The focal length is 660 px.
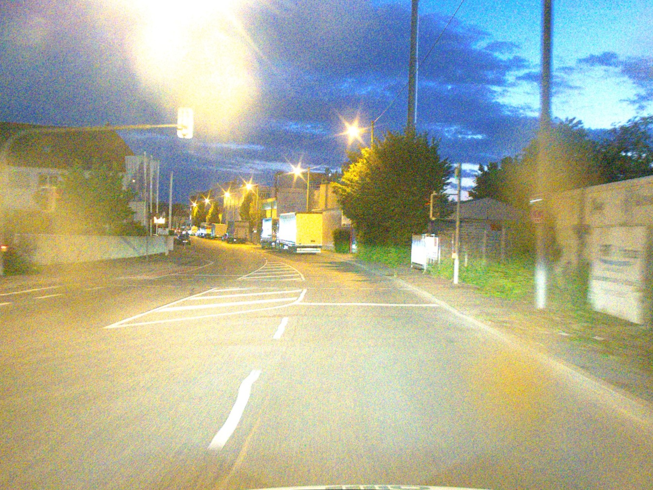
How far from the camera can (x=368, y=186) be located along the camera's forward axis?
41816mm

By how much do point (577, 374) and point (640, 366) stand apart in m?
0.99

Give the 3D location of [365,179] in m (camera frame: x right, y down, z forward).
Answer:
(2.45, -3.99, 41.66)

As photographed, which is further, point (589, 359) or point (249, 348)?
point (249, 348)

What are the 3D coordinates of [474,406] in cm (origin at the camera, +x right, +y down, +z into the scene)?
(144, 150, 642)

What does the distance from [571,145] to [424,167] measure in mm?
11517

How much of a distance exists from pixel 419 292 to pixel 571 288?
8.57 metres

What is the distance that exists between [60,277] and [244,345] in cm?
1831

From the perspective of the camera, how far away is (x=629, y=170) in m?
33.7

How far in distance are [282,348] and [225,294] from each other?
1097 cm

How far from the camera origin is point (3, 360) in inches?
343

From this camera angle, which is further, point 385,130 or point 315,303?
point 385,130

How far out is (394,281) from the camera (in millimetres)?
28209

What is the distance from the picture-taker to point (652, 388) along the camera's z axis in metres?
6.88

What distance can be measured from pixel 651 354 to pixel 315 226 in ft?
180

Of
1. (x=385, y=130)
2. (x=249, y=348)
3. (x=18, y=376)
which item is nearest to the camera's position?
(x=18, y=376)

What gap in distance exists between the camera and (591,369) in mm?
7957

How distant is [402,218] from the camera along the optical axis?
38.8 m

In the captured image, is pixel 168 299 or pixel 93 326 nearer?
pixel 93 326

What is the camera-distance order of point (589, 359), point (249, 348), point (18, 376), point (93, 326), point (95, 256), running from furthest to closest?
1. point (95, 256)
2. point (93, 326)
3. point (249, 348)
4. point (589, 359)
5. point (18, 376)

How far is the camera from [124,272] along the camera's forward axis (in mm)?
30889

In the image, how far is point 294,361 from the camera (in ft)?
29.4

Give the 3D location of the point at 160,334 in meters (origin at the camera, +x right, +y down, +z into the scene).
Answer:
(-2.84, 1.46, 11.35)
